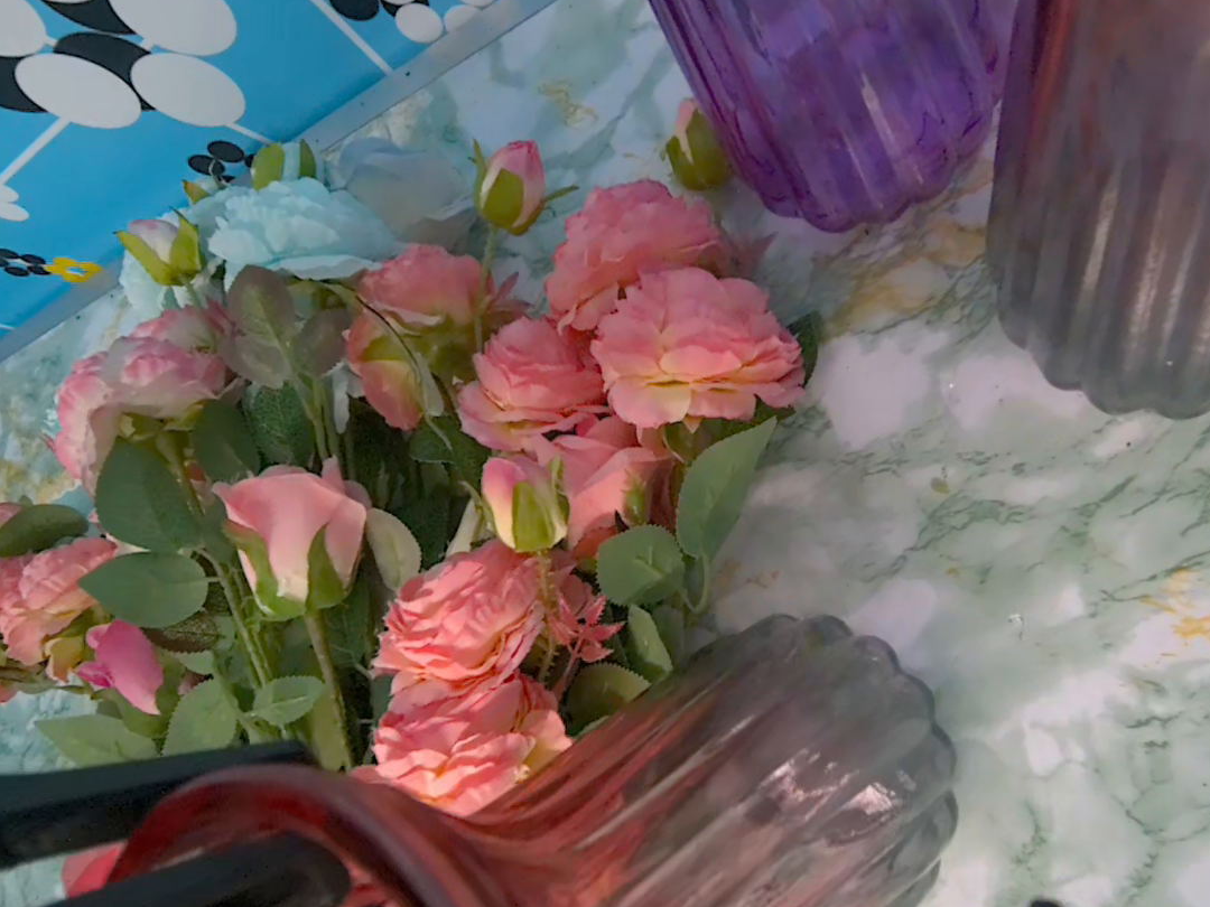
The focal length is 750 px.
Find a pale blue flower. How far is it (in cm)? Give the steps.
Location: (297, 227)
Edges: (304, 179), (304, 277)
Size in the image = 277 − 179 = 98 px
Real size ≈ 3.6 cm
Depth = focal length × real size / size in the image = 750 × 3.6 / 98 = 27.6 cm
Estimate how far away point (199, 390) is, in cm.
32.3
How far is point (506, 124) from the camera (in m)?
0.38
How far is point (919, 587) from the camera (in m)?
0.27
